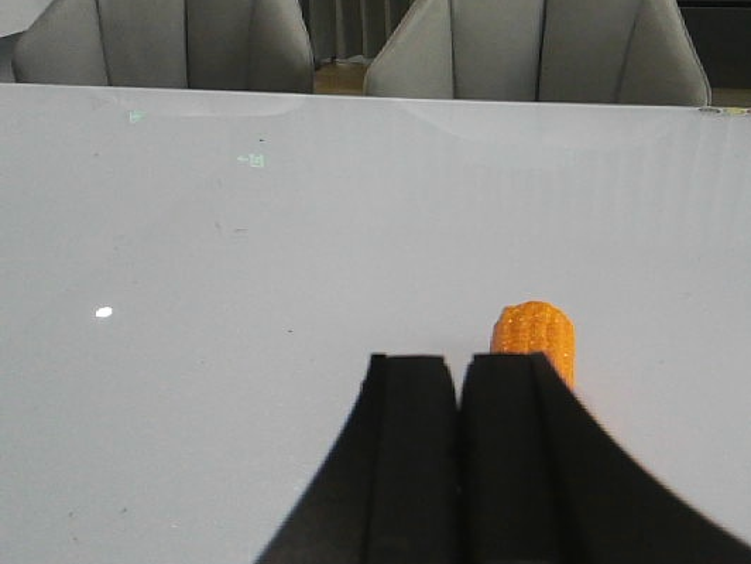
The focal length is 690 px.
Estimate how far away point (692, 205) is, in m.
0.613
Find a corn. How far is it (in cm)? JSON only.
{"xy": [534, 325], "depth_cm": 37.4}
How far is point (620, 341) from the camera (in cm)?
43.3
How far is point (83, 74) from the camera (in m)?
1.171
